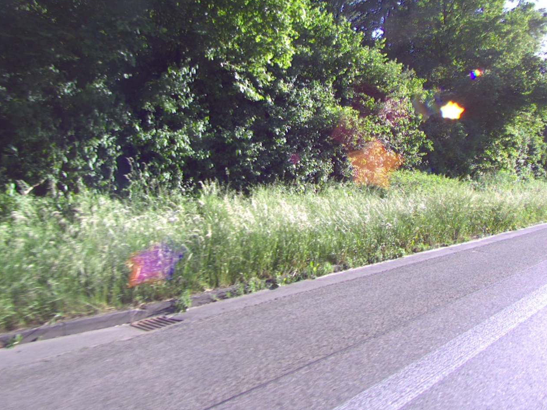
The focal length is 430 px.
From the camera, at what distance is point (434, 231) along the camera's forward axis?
1117cm

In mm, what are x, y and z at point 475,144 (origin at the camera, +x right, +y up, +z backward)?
(10934, 3238, -24720)

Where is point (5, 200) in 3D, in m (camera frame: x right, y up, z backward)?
(-4.56, 0.06, -6.94)

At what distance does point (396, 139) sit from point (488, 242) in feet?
21.0

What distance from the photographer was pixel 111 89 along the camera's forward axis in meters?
9.79

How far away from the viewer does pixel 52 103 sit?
8876 millimetres

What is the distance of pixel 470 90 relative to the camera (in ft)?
83.4

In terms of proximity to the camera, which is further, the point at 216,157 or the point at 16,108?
the point at 216,157

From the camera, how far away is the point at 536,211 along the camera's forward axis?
1866cm

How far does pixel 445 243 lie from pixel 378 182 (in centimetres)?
427

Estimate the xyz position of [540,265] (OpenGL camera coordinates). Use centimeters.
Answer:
(492, -108, -866)

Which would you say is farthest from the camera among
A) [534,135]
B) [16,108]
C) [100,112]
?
[534,135]

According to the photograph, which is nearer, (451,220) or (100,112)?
(100,112)

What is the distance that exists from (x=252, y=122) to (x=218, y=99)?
1.15 m

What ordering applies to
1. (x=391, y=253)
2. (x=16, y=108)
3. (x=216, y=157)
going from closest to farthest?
(x=16, y=108) < (x=391, y=253) < (x=216, y=157)

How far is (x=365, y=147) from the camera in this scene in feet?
50.5

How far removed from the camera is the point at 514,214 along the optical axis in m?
15.9

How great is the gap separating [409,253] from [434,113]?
12444 millimetres

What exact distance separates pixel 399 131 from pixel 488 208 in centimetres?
473

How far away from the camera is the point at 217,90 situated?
37.1ft

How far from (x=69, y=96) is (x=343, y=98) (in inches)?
399

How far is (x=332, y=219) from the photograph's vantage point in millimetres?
9610

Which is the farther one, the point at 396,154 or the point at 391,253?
the point at 396,154
